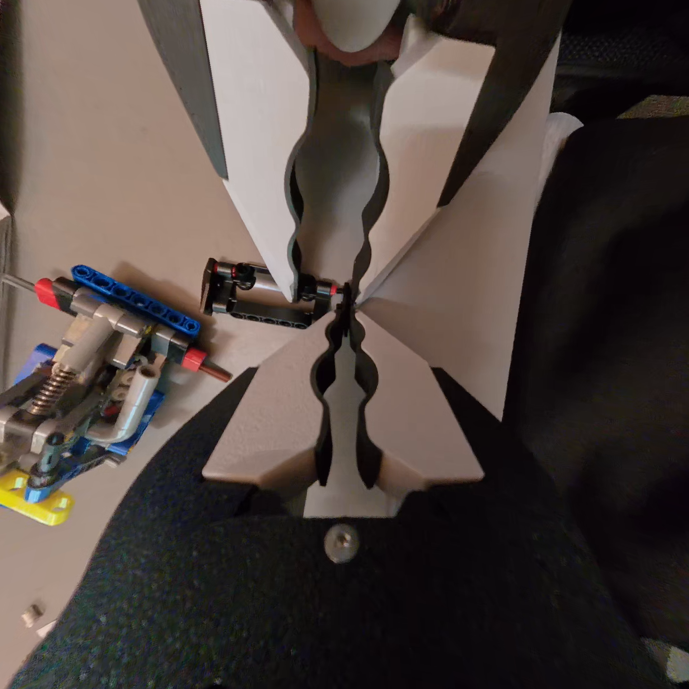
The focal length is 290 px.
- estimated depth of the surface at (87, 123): 0.133 m
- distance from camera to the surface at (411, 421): 0.078 m
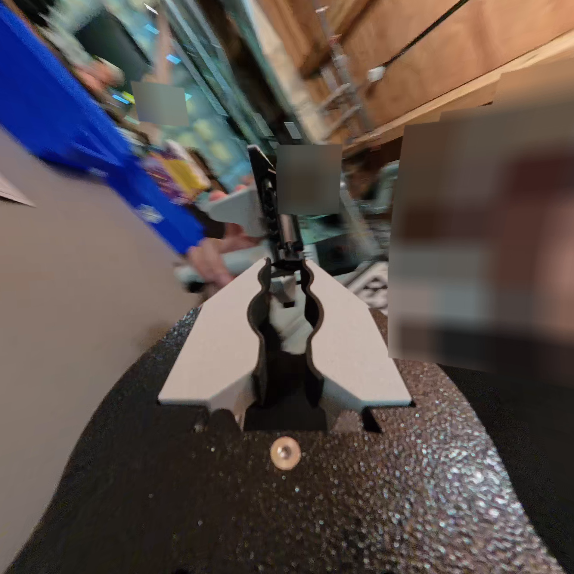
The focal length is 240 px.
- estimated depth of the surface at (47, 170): 0.352 m
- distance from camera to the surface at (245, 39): 3.166 m
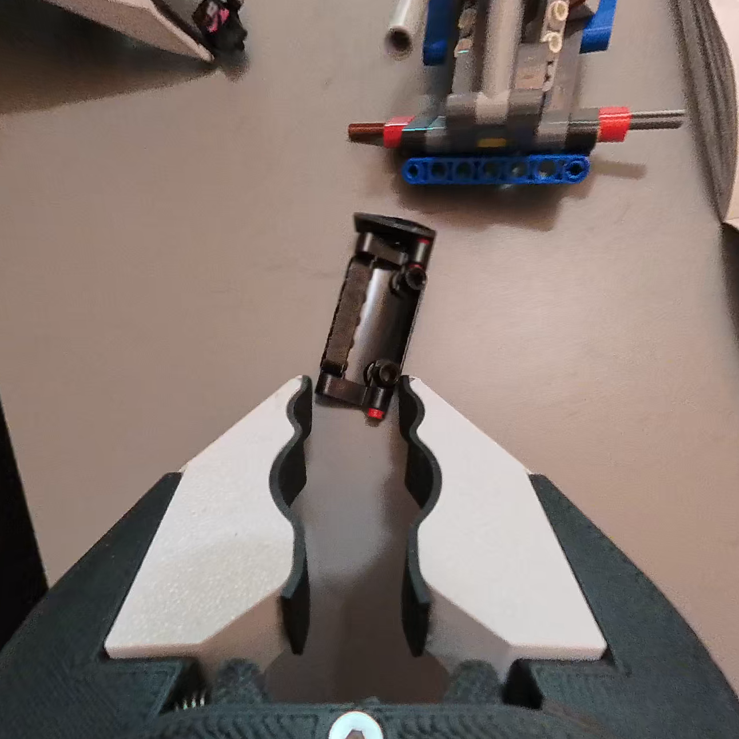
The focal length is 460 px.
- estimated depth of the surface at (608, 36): 0.150 m
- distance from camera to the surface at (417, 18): 0.129 m
